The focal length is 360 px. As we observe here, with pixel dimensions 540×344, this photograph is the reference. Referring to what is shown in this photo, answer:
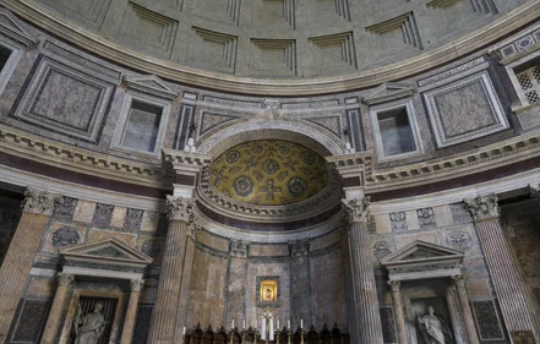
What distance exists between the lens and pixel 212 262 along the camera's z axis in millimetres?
14644

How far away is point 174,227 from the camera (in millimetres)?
12222

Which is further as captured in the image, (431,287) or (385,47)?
(385,47)

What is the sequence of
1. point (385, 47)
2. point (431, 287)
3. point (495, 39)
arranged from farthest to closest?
point (385, 47) > point (495, 39) > point (431, 287)

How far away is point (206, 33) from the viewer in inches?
733

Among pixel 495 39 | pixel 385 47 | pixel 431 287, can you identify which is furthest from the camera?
pixel 385 47

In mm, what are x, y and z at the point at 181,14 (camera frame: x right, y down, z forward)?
(-4328, -7809, 18269)

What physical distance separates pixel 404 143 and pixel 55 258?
1353cm

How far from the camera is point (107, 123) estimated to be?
14.4 metres

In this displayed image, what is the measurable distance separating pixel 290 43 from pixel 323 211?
9.37 metres

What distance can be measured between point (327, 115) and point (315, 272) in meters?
6.90

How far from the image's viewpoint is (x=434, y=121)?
1417cm

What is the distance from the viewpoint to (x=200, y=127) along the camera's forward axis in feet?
51.3

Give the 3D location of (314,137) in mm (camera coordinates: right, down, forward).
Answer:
(1910, -1459, 15333)

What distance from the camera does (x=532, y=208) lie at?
41.9 ft

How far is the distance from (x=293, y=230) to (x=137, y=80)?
925cm

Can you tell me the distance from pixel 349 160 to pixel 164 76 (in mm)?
9193

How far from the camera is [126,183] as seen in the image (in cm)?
1338

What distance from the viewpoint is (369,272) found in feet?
37.1

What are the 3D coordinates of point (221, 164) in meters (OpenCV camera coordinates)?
(-2.12, -0.31, 15.86)

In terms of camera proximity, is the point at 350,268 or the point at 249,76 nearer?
the point at 350,268

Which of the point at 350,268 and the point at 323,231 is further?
the point at 323,231

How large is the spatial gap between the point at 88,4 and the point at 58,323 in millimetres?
13488
